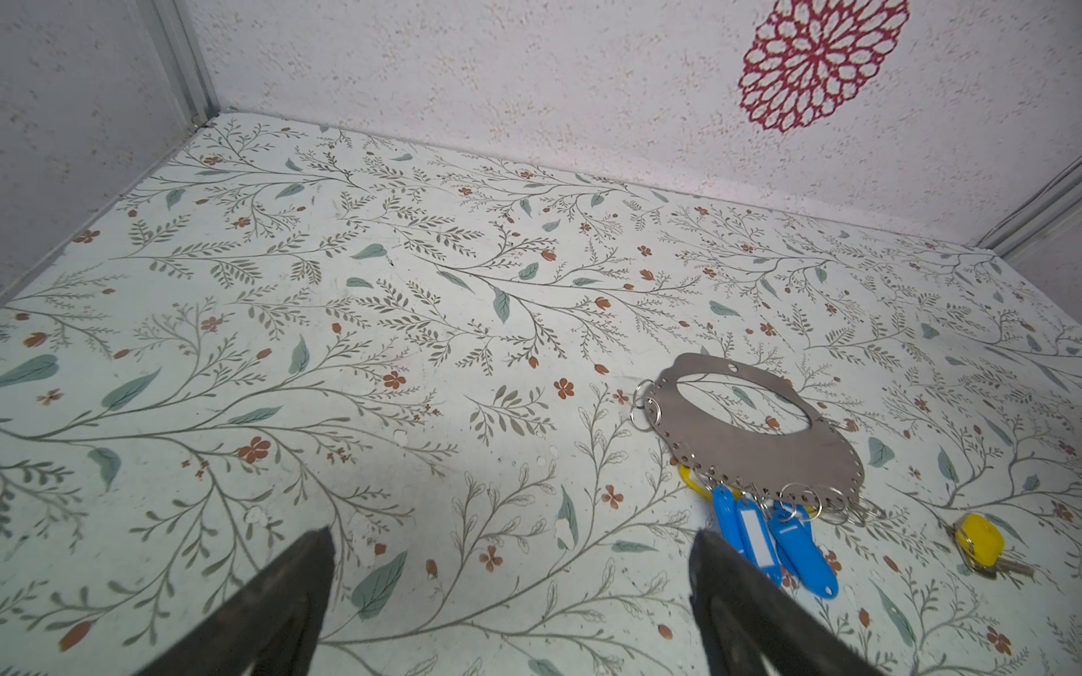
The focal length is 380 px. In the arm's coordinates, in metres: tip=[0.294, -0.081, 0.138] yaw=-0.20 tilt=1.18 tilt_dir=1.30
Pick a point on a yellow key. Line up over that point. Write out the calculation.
Yellow key: pixel (687, 477)
Going straight down, the gripper lands at: (461, 619)
Error right in the picture ≈ 0.151 m
Error up in the picture ≈ 0.076 m
Picture right, in the arm's axes = (cos(yaw), sin(yaw)) = (cos(-0.20), sin(-0.20)) = (0.980, -0.199)
Picture up, in the arm's axes = (-sin(yaw), cos(yaw)) = (0.199, 0.980)
Move = error right * picture right + error up * picture up = 0.151 * (0.980, -0.199) + 0.076 * (0.199, 0.980) = (0.163, 0.044) m
Goal = tip + move = (0.294, -0.081) + (0.163, 0.044) = (0.457, -0.037) m
Distance to move = sqrt(0.163^2 + 0.044^2) = 0.169 m
Lined up before moving (within 0.02 m)? 0.169 >= 0.02, so no
